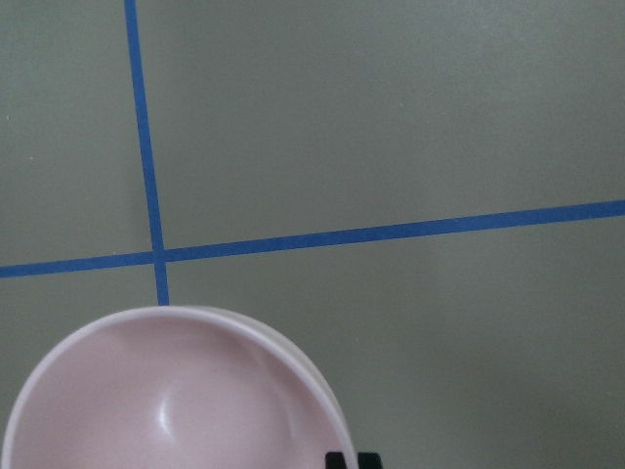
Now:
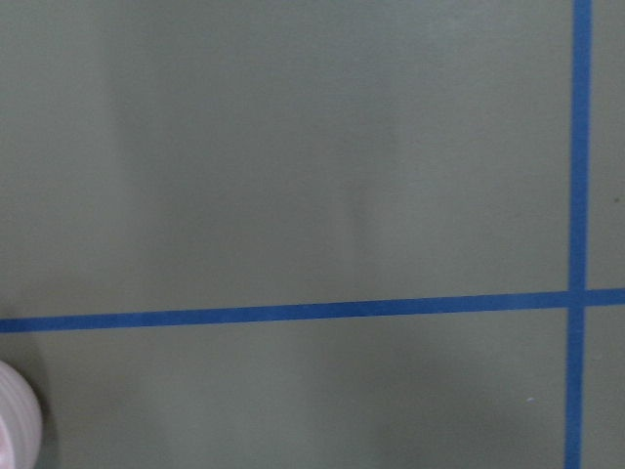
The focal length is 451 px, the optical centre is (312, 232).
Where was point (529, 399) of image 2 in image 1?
out of view
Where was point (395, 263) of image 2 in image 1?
[541, 175]
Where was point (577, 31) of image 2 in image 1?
out of view
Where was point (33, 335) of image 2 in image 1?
[207, 261]
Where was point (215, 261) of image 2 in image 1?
[370, 184]
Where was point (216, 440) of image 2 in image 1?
[371, 353]
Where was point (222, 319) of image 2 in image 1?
[377, 238]
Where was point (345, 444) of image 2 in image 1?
[498, 354]
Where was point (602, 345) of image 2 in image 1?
out of view
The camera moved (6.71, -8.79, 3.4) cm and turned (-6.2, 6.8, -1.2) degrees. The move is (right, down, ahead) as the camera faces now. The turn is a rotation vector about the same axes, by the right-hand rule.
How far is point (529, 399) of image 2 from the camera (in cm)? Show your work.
Match in image 1: out of view, so can't triangulate
Estimated depth ≈ 28.0 cm
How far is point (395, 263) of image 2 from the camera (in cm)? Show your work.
Match in image 1: (541, 175)
Lens distortion: small
Corrected for the turn = (541, 175) rotated by (6.2, -6.8, 1.2) degrees = (482, 133)
Disparity in y = 133 - 263 = -130 px
Pixels from centre = 133 - 232 = -99 px
Depth = (focal length × move down - pixels from centre × move ahead) / disparity = (451 × (-8.79) - (-99) × 3.4) / (-130) = (-3964.29 - (-336.6)) / (-130) = -3627.69 / (-130) = 27.9 cm
